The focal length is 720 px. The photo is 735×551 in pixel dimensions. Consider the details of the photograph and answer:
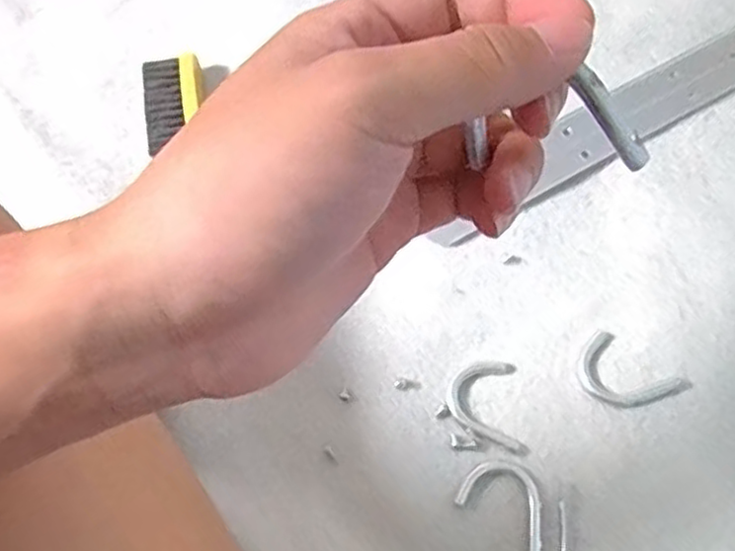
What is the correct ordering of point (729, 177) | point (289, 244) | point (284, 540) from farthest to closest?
point (729, 177), point (284, 540), point (289, 244)

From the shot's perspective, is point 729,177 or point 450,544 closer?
point 450,544

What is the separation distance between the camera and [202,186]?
144 millimetres

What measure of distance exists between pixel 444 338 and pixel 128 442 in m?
0.165

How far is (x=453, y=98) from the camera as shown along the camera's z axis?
152 millimetres

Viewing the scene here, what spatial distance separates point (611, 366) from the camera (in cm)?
35.4

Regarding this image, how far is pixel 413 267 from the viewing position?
0.375 metres

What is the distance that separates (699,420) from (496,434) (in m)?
0.096

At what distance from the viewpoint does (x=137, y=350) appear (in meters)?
0.157

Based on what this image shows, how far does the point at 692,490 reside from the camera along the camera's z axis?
1.073 feet

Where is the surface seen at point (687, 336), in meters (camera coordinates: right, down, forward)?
(0.159, 0.030, 0.356)

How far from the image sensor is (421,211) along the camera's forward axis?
213mm

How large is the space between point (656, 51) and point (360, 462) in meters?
0.298

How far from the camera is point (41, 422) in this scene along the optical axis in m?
0.166

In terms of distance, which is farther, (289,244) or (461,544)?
(461,544)

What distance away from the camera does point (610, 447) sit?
33.8 cm

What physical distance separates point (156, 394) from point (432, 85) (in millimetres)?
94

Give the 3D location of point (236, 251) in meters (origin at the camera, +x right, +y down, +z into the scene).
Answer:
(-0.027, -0.005, 0.147)

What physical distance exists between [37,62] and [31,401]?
1.095 ft

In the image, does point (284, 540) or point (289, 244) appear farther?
point (284, 540)

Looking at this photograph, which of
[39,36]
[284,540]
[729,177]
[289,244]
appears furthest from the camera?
[39,36]

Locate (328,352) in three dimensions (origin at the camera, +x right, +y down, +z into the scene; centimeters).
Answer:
(-1.9, 3.8, 35.8)

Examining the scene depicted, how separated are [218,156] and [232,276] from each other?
0.025 meters
